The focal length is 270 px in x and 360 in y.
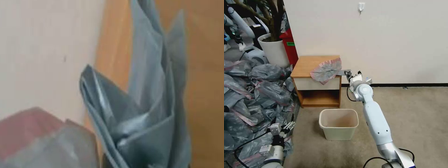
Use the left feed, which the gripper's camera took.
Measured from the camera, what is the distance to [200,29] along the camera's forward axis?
0.963 ft

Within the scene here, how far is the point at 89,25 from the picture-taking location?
449 millimetres

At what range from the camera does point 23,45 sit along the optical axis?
450mm

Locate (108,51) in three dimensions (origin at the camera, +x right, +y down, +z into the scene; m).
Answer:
(-0.005, -0.032, 0.369)

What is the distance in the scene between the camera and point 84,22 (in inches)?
17.51

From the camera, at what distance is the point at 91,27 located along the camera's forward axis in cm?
45.0

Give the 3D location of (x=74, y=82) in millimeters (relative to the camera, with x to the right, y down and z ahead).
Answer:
(-66, -1, 491)

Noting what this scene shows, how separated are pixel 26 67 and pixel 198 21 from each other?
289 millimetres

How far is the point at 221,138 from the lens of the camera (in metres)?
0.178

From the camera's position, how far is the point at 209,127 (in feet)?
0.601

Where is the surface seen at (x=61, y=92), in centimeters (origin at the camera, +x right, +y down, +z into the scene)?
(-9.2, 1.2, 49.7)

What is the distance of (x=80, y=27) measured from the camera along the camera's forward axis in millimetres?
448

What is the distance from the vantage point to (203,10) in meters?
0.333
